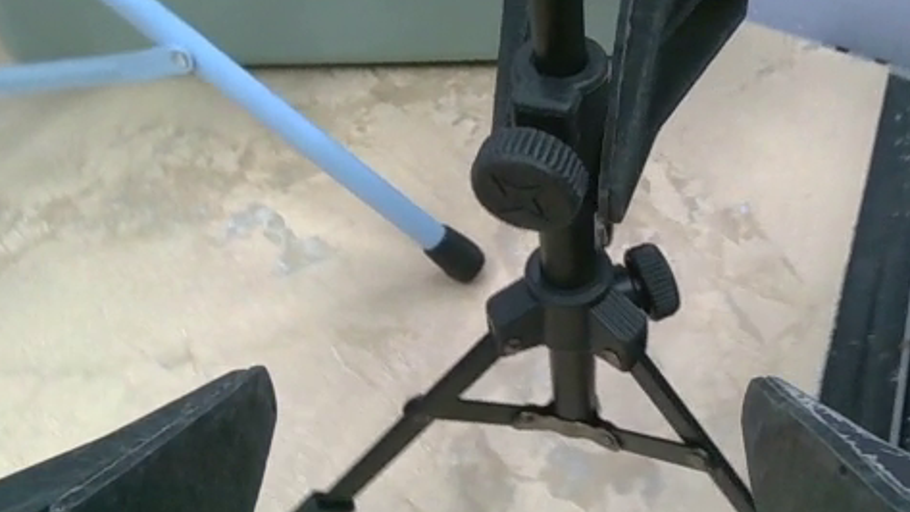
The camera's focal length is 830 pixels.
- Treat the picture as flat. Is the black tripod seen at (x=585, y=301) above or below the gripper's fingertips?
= above
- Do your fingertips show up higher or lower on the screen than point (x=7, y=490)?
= higher
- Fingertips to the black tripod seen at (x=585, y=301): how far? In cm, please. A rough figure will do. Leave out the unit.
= 6
